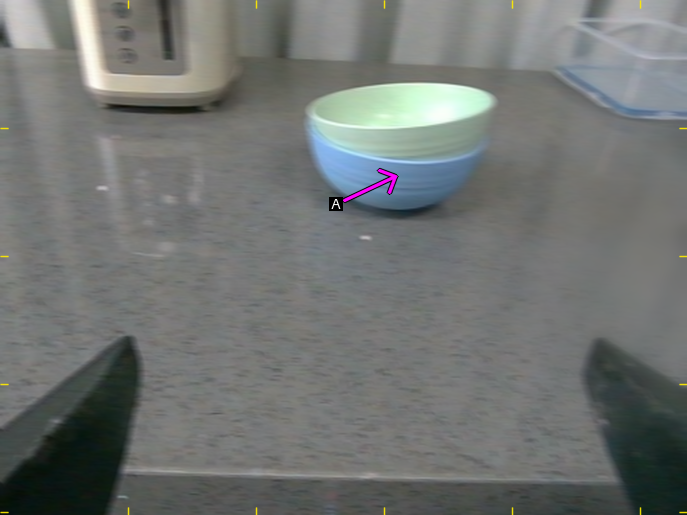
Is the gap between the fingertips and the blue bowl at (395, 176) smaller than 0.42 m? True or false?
True.
